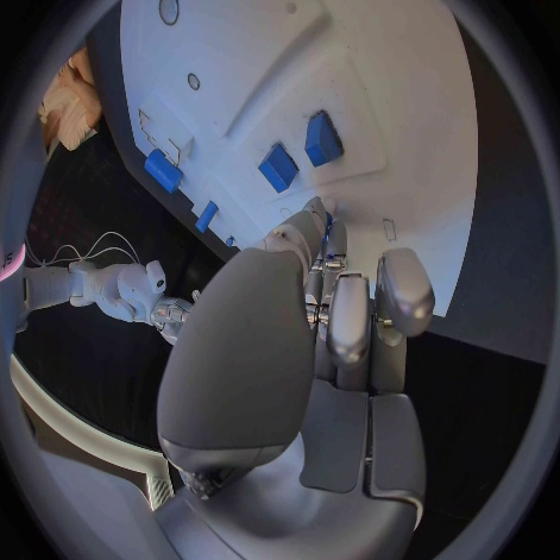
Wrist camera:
Input: What's the camera's distance to the spot at pixel (270, 190) (centimetres)?
Output: About 13.5 centimeters.
Input: what's the gap in depth from the spot at pixel (373, 182) to the spot at pixel (371, 258)
Report lengths in centimetres.
Output: About 5.8 centimeters.
Input: 10 centimeters — is the spot at pixel (339, 124) closer than that to the camera? (Y/N)
Output: Y.
Input: I want to know how far the spot at pixel (358, 189) is from the camera. Report lengths in centimetres.
Output: About 9.3 centimeters.
